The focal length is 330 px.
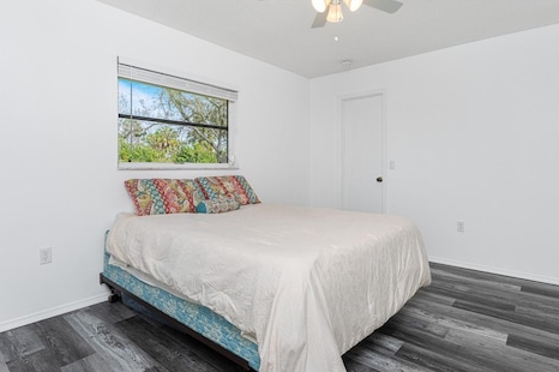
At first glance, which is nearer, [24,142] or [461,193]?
[24,142]

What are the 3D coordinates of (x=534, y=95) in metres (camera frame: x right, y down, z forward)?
(2.52, -0.90, 3.09)

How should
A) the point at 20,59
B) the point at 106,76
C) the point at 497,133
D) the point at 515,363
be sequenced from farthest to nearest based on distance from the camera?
the point at 497,133, the point at 106,76, the point at 20,59, the point at 515,363

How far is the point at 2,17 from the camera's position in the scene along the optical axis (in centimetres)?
229

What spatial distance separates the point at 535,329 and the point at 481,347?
542 millimetres

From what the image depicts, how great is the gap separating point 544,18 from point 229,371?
12.5ft

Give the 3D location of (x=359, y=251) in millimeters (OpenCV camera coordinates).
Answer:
(448, 363, 1818)

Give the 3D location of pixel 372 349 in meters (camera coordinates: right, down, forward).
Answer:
(0.58, 1.02, 2.05)

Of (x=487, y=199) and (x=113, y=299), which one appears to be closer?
(x=113, y=299)

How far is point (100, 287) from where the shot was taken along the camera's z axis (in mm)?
2840

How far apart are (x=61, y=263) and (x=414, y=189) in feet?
11.9

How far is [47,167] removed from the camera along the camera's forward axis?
2.51m

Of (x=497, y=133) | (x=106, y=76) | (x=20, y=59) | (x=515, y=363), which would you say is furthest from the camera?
(x=497, y=133)

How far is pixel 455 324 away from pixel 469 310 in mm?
319

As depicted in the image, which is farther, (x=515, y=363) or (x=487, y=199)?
(x=487, y=199)

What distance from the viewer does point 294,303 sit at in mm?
1387

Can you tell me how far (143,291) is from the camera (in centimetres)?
237

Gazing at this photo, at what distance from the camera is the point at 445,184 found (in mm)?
3696

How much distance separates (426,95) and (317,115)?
64.3 inches

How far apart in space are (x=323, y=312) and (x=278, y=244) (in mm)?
451

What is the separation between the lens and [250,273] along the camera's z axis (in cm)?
156

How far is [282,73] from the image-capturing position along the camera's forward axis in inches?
178

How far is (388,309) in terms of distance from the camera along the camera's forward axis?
2.00 meters
